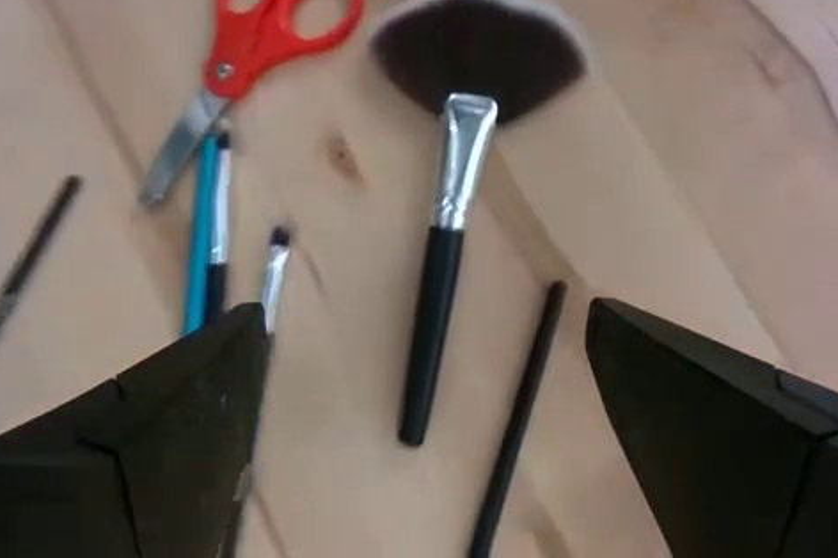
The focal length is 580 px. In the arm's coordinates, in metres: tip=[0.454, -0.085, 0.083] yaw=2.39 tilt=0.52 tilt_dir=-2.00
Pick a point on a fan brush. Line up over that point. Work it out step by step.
Fan brush: pixel (446, 185)
Where the gripper would land: (462, 326)
Error right in the image ≈ -0.004 m
Error up in the image ≈ 0.047 m
Image right, in the arm's axes = (cos(yaw), sin(yaw)) = (cos(2.39), sin(2.39)) = (-0.731, 0.683)
Image up, in the arm's axes = (-sin(yaw), cos(yaw)) = (-0.683, -0.731)
Move = error right · image right + error up · image up = -0.004 · (-0.731, 0.683) + 0.047 · (-0.683, -0.731) = (-0.029, -0.037) m
Goal = tip + move = (0.454, -0.085) + (-0.029, -0.037) = (0.425, -0.122) m
Distance to move = √((-0.029)² + (-0.037)²) = 0.047 m
Lined up before moving (within 0.02 m)? 0.047 ≥ 0.02, so no
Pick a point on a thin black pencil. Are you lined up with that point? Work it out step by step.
Thin black pencil: pixel (519, 413)
Where the gripper would land: (462, 326)
Error right in the image ≈ 0.019 m
Error up in the image ≈ -0.028 m
Image right, in the arm's axes = (cos(yaw), sin(yaw)) = (cos(2.39), sin(2.39)) = (-0.731, 0.683)
Image up, in the arm's axes = (-sin(yaw), cos(yaw)) = (-0.683, -0.731)
Move = error right · image right + error up · image up = 0.019 · (-0.731, 0.683) + (-0.028) · (-0.683, -0.731) = (0.005, 0.033) m
Goal = tip + move = (0.454, -0.085) + (0.005, 0.033) = (0.459, -0.052) m
Distance to move = √(0.005² + 0.033²) = 0.033 m
Lined up (within 0.02 m)? 0.033 ≥ 0.02, so no
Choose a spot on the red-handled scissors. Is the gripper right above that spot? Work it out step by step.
Red-handled scissors: pixel (265, 25)
Where the gripper would land: (462, 326)
Error right in the image ≈ -0.069 m
Error up in the image ≈ 0.108 m
Image right, in the arm's axes = (cos(yaw), sin(yaw)) = (cos(2.39), sin(2.39)) = (-0.731, 0.683)
Image up, in the arm's axes = (-sin(yaw), cos(yaw)) = (-0.683, -0.731)
Move = error right · image right + error up · image up = -0.069 · (-0.731, 0.683) + 0.108 · (-0.683, -0.731) = (-0.023, -0.126) m
Goal = tip + move = (0.454, -0.085) + (-0.023, -0.126) = (0.431, -0.211) m
Distance to move = √((-0.023)² + (-0.126)²) = 0.128 m
Lined up (within 0.02 m)? 0.128 ≥ 0.02, so no
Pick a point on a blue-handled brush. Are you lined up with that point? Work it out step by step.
Blue-handled brush: pixel (199, 239)
Where the gripper would land: (462, 326)
Error right in the image ≈ -0.092 m
Error up in the image ≈ 0.031 m
Image right, in the arm's axes = (cos(yaw), sin(yaw)) = (cos(2.39), sin(2.39)) = (-0.731, 0.683)
Image up, in the arm's axes = (-sin(yaw), cos(yaw)) = (-0.683, -0.731)
Move = error right · image right + error up · image up = -0.092 · (-0.731, 0.683) + 0.031 · (-0.683, -0.731) = (0.046, -0.085) m
Goal = tip + move = (0.454, -0.085) + (0.046, -0.085) = (0.500, -0.170) m
Distance to move = √(0.046² + (-0.085)²) = 0.097 m
Lined up (within 0.02 m)? 0.097 ≥ 0.02, so no
